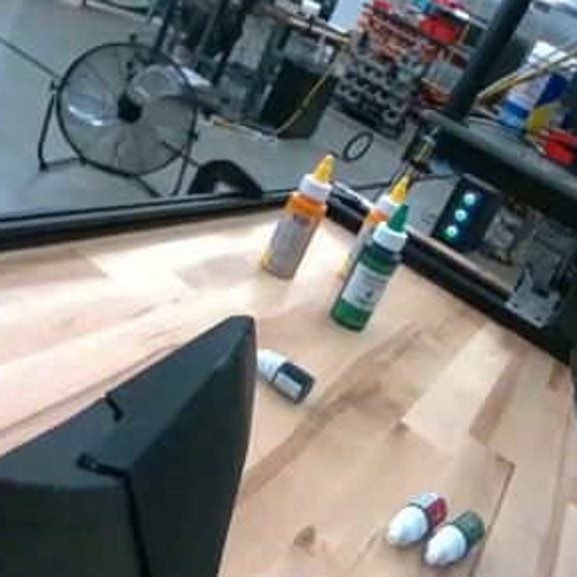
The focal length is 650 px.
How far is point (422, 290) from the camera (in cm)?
80.5
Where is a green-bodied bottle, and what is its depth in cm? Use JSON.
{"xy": [354, 306], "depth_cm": 58.3}
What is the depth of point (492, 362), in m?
0.69
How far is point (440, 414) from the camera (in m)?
0.53
